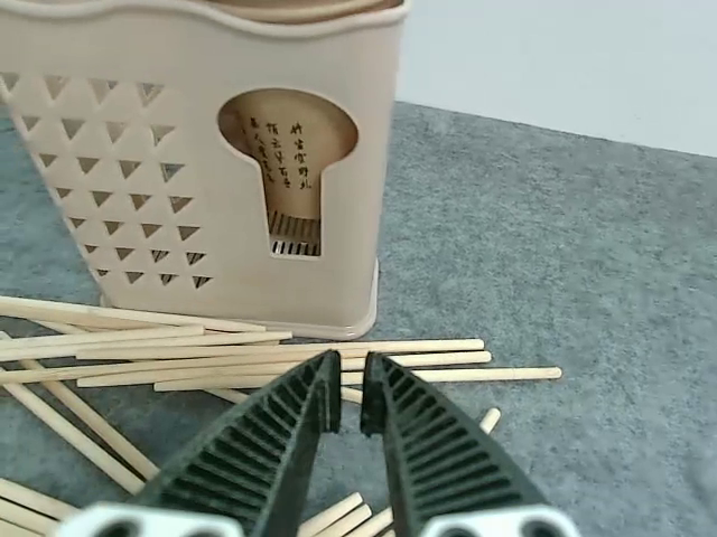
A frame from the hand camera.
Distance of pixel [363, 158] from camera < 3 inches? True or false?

false

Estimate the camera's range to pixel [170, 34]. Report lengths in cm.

15.3 centimeters

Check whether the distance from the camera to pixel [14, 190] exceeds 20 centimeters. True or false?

true

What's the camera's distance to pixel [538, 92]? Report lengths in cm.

41.9 centimeters

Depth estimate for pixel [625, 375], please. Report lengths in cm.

25.5 centimeters

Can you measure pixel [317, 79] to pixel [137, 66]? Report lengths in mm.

57 millimeters

